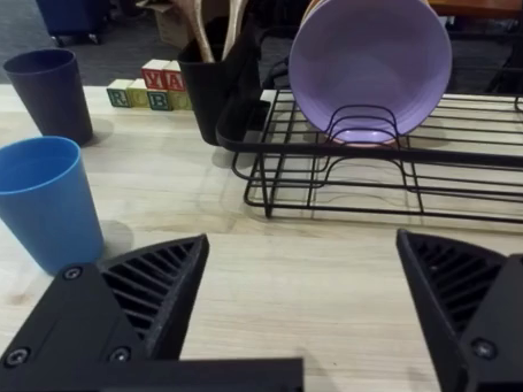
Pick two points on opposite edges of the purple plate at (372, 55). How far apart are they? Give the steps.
Physical size ~ 17.5 cm
Edge pixels: (290, 71), (450, 71)
Apparent size = 450 - 290 = 160 px
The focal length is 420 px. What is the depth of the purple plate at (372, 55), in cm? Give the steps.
Distance from the camera = focal length * physical size / apparent size = 420 * 17.5 / 160 = 45.9 cm
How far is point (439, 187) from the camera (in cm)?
44.7
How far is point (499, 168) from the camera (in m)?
0.484
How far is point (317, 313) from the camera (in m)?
0.338
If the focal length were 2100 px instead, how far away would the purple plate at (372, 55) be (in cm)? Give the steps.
Distance from the camera = focal length * physical size / apparent size = 2100 * 17.5 / 160 = 229.7 cm
